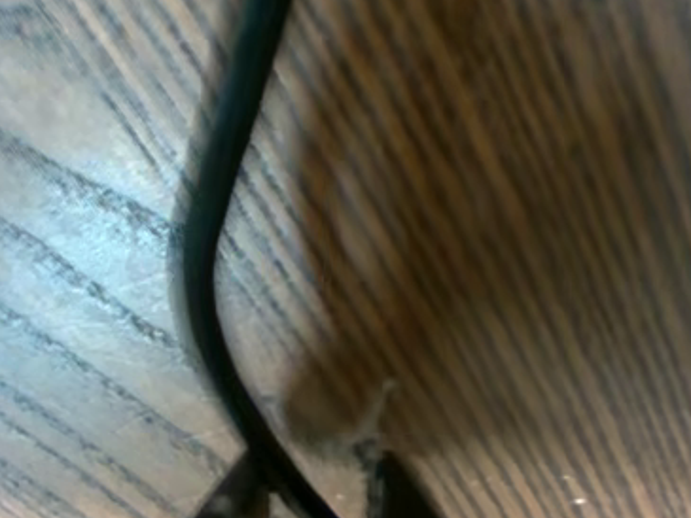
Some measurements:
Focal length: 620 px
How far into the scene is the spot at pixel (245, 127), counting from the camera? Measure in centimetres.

Close to 7.9 cm.

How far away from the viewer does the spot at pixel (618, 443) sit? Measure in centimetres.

10.0 cm or so.

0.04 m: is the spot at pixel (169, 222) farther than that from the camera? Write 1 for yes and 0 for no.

1

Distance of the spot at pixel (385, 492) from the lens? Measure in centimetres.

8.5 cm, roughly.

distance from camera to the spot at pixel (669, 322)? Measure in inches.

Depth: 3.5 in.

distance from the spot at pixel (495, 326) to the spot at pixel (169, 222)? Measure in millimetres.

They're about 49 mm apart.

